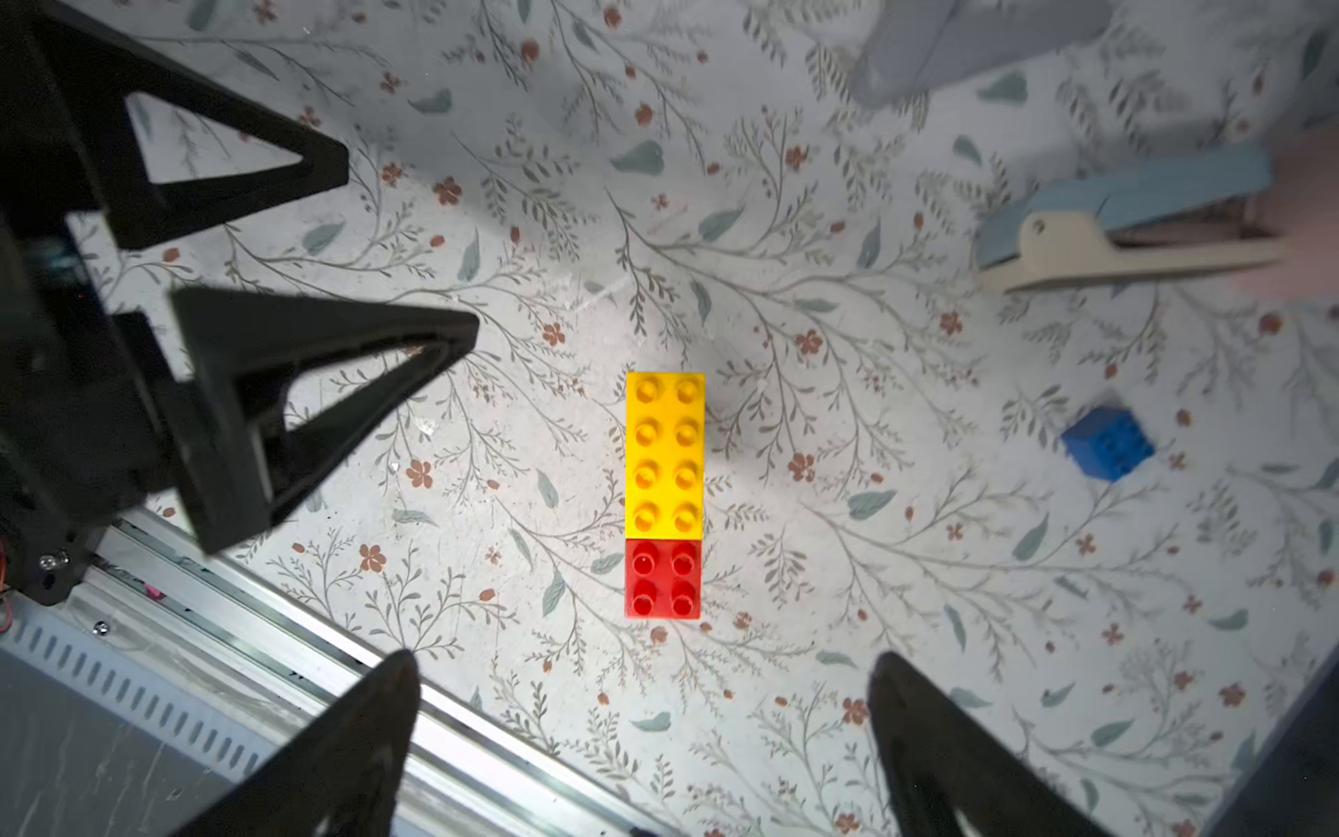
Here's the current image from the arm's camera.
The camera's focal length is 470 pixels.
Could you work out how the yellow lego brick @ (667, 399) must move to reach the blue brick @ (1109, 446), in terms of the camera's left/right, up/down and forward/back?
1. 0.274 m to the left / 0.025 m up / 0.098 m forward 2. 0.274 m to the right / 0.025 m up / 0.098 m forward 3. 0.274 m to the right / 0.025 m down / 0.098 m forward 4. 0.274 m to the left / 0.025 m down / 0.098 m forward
3.
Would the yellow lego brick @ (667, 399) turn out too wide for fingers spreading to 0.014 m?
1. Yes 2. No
1.
